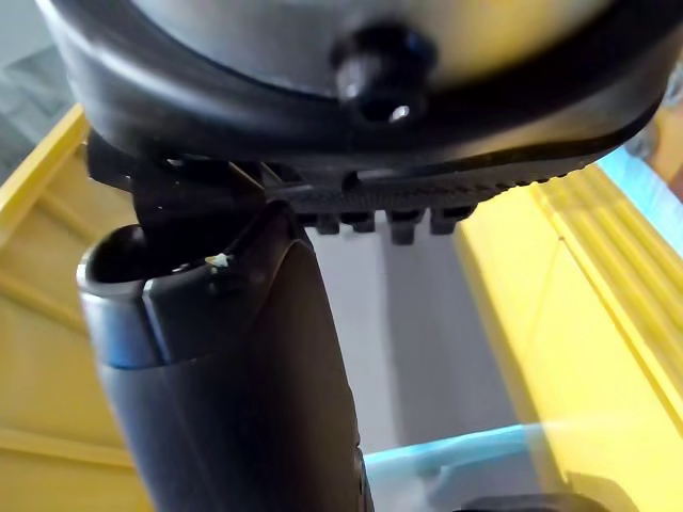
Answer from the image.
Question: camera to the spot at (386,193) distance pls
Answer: 8.3 cm.

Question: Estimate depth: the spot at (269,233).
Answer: 6.2 cm.

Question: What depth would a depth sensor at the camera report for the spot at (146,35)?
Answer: 4.9 cm.

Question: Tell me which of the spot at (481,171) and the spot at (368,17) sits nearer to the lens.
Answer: The spot at (368,17).

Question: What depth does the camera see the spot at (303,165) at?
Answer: 6.6 cm.

